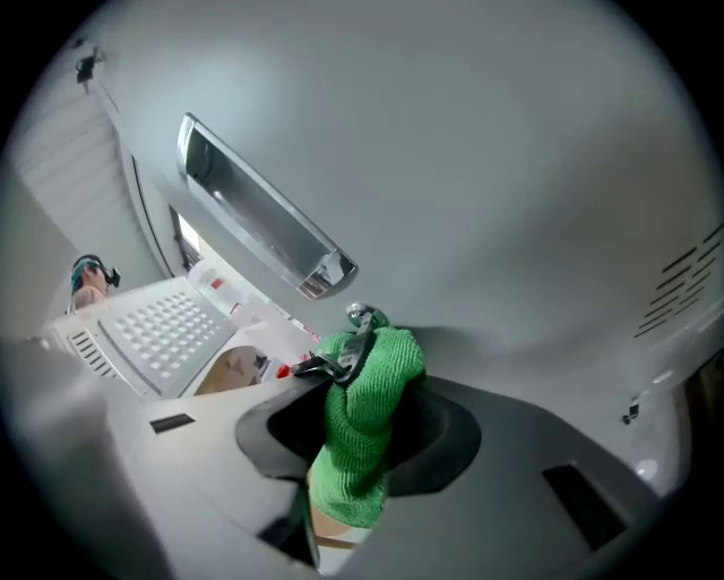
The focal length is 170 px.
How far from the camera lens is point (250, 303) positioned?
1.061 meters

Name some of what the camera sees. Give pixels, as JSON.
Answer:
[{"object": "green cloth", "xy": [364, 425]}, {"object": "grey locker door", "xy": [475, 193]}]

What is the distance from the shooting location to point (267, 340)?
423mm

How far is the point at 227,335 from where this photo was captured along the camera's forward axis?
386mm

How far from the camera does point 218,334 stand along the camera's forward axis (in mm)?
364

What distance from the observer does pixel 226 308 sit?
1019mm

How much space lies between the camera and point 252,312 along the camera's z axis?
1056mm
